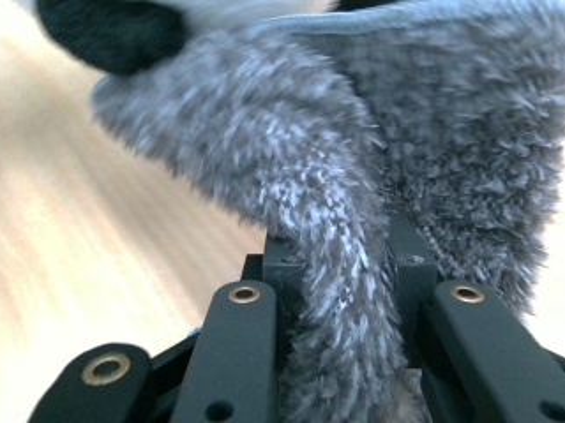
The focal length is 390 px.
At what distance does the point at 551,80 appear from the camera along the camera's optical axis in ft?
0.270

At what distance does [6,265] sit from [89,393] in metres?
0.177

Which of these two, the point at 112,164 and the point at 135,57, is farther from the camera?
the point at 112,164

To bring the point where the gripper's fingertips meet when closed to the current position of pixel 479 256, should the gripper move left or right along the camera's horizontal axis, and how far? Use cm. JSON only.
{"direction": "right", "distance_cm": 4.0}

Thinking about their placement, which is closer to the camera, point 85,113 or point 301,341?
point 301,341

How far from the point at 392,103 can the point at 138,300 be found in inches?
5.33

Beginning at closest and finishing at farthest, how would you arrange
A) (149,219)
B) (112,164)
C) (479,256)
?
(479,256), (149,219), (112,164)

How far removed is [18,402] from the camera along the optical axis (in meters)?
0.155

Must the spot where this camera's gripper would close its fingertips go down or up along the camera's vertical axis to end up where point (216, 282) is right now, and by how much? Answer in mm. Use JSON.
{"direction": "down", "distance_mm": 25}

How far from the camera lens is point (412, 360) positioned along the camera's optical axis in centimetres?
7.8

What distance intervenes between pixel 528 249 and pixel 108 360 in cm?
9.9

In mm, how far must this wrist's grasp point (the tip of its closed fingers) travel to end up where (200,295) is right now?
79

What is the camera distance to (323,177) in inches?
3.23

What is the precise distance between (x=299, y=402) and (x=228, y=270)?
0.099 meters

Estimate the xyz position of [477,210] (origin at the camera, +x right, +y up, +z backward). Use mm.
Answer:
(51, 0, -98)

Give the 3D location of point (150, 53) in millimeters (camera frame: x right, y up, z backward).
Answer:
(-31, 38, -93)

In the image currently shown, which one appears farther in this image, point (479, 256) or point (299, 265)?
point (479, 256)

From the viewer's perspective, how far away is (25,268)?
190 millimetres

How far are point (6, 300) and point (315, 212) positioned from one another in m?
0.173

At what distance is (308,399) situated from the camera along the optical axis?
7.5cm

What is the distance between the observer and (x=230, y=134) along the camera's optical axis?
87mm

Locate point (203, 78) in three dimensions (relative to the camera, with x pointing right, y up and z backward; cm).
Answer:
(-1.8, 3.1, -9.0)

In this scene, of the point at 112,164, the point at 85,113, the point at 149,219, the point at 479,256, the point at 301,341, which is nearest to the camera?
the point at 301,341

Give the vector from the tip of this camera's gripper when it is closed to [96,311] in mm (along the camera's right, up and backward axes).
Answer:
(-95, -37, -59)

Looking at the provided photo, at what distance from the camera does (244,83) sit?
0.288ft

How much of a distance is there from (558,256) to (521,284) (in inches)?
2.50

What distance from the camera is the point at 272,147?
85 mm
